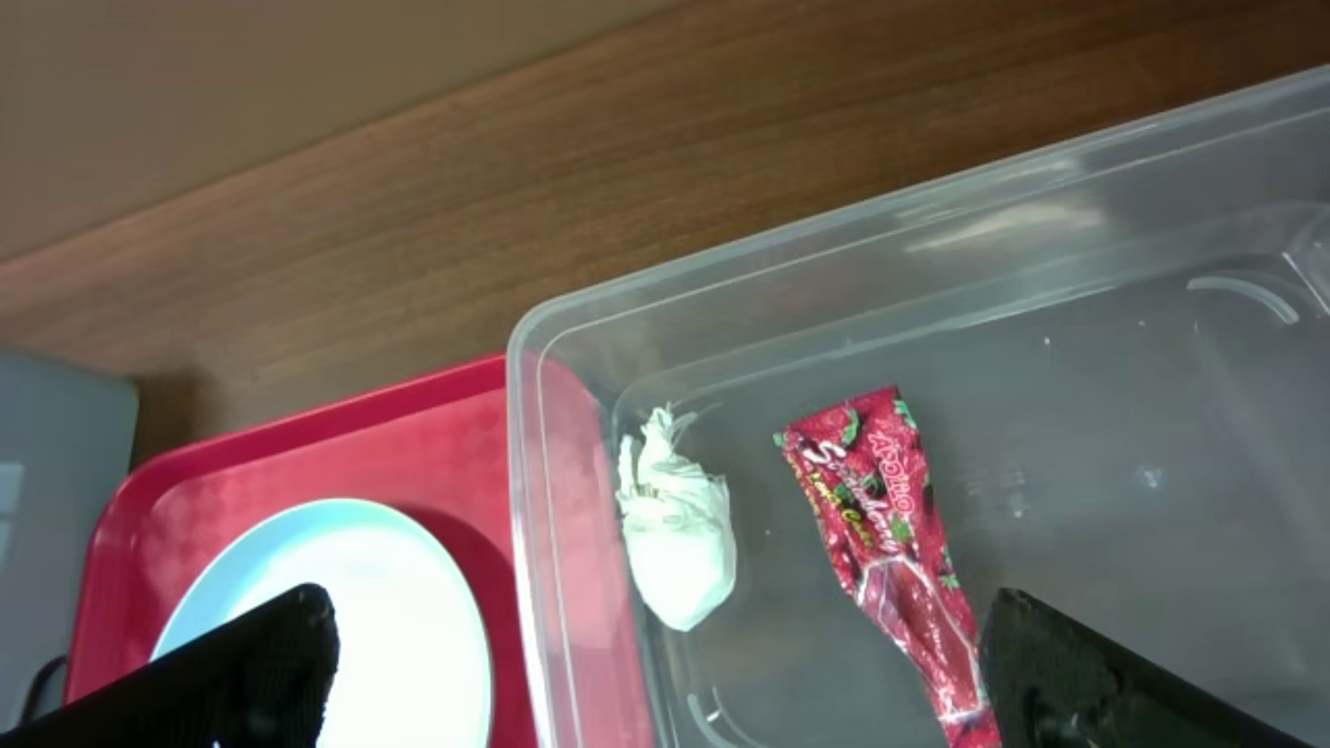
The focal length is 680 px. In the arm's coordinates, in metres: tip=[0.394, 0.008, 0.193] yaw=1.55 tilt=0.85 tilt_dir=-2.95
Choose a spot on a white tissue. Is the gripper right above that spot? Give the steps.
White tissue: at (672, 497)
Where the gripper would land: (772, 642)
Gap right in the picture: about -0.035 m
Gap up in the picture: about 0.054 m
Picture right, in the arm's axes = (cos(yaw), sin(yaw)) = (cos(1.55), sin(1.55)) = (0.021, 1.000)
Picture up, in the arm's axes = (-sin(yaw), cos(yaw)) = (-1.000, 0.021)
Move = gap right * picture right + gap up * picture up = -0.035 * (0.021, 1.000) + 0.054 * (-1.000, 0.021) = (-0.055, -0.034) m
Target = tip + move = (0.394, 0.008) + (-0.055, -0.034) = (0.339, -0.026) m
Length of the move = sqrt((-0.055)^2 + (-0.034)^2) = 0.065 m
Lined up (within 0.02 m)? 0.065 >= 0.02, so no
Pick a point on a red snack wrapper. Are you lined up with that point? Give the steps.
Red snack wrapper: at (853, 447)
Where the gripper would land: (772, 642)
Gap right in the picture: about 0.038 m
Gap up in the picture: about 0.075 m
Picture right, in the arm's axes = (cos(yaw), sin(yaw)) = (cos(1.55), sin(1.55)) = (0.021, 1.000)
Picture up, in the arm's axes = (-sin(yaw), cos(yaw)) = (-1.000, 0.021)
Move = gap right * picture right + gap up * picture up = 0.038 * (0.021, 1.000) + 0.075 * (-1.000, 0.021) = (-0.074, 0.040) m
Target = tip + move = (0.394, 0.008) + (-0.074, 0.040) = (0.320, 0.048) m
Length of the move = sqrt((-0.074)^2 + 0.040^2) = 0.084 m
Lined up (within 0.02 m)? 0.084 >= 0.02, so no
